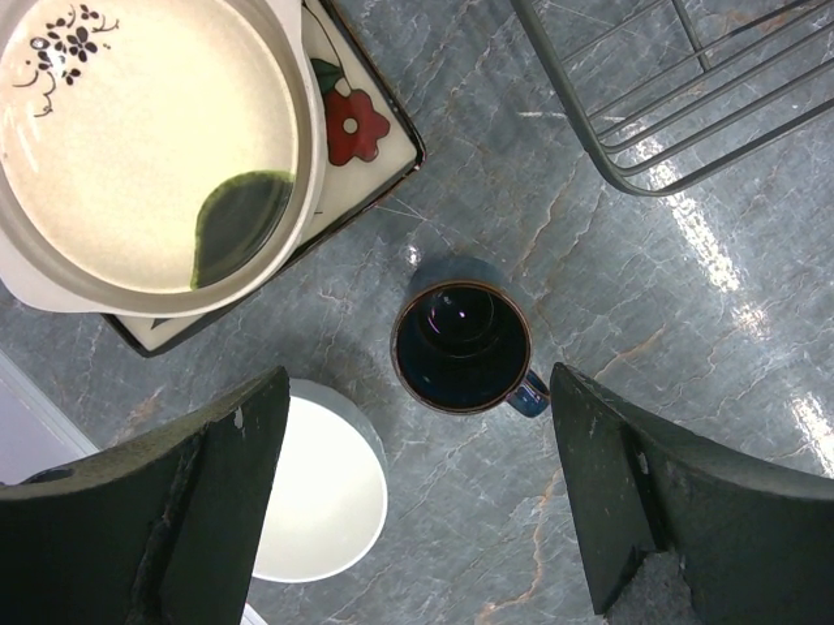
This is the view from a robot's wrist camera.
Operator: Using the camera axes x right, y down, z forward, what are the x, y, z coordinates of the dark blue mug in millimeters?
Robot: (22, 18, 302)
